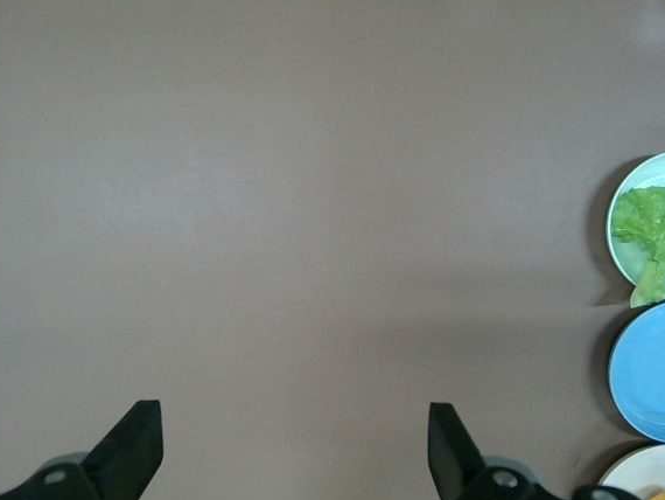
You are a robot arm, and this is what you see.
Depth of point (334, 327) from the viewer (centimeters)?
Answer:
62.8
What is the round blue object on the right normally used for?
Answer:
Holding or serving food
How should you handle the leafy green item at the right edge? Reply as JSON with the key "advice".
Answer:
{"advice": "Grip it lightly and lift it slowly, since it is soft and can tear or bruise easily."}
What's the camera depth reading for the lettuce at (652, 222) (centimeters)?
Answer:
60.9
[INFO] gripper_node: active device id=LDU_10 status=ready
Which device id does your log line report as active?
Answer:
LDU_10
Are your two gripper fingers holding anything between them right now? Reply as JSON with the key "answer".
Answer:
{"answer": "no"}
